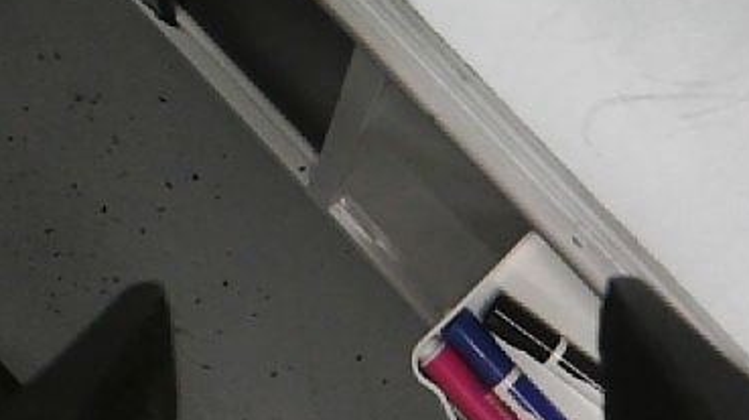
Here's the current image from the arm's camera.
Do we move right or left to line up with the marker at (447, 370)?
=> Right, I think.
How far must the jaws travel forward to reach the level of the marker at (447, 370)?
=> 0.244 meters forward.
